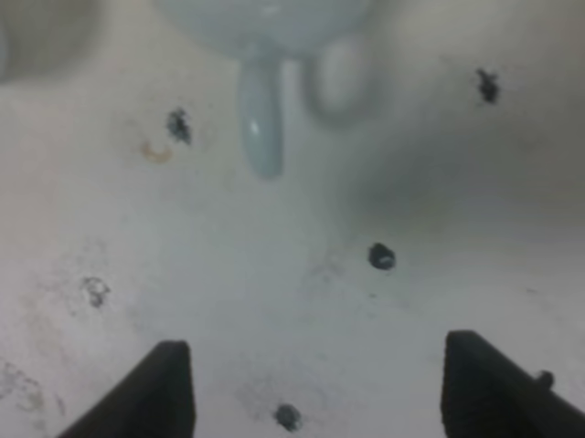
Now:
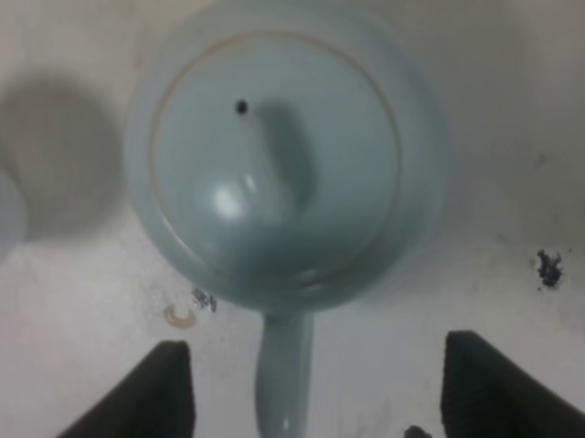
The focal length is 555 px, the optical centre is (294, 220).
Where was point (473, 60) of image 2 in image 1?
out of view
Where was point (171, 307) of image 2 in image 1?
[147, 143]
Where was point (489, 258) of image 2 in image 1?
[436, 79]
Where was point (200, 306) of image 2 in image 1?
[175, 140]
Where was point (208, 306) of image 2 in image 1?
[183, 140]
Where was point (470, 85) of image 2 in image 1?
out of view
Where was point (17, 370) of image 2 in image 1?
out of view
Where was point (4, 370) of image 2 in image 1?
out of view
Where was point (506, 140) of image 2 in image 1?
out of view
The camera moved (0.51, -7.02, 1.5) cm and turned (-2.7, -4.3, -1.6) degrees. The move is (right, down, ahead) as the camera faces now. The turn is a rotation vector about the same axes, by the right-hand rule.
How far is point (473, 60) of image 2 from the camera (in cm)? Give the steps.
Same point in image 1: out of view, so can't triangulate
Depth by eye ≈ 16.7 cm
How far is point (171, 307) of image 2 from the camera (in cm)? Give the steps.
Same point in image 1: (147, 143)
Lens distortion: small
Corrected for the turn = (147, 143) rotated by (2.7, 4.3, 1.6) degrees = (192, 114)
Disparity in y = 114 - 307 = -193 px
Pixels from centre = 114 - 220 = -106 px
Depth = (focal length · move down - pixels from centre · move ahead) / disparity = (555 · (-7.02) - (-106) · 1.5) / (-193) = (-3896.1 - (-159)) / (-193) = -3737.1 / (-193) = 19.4 cm
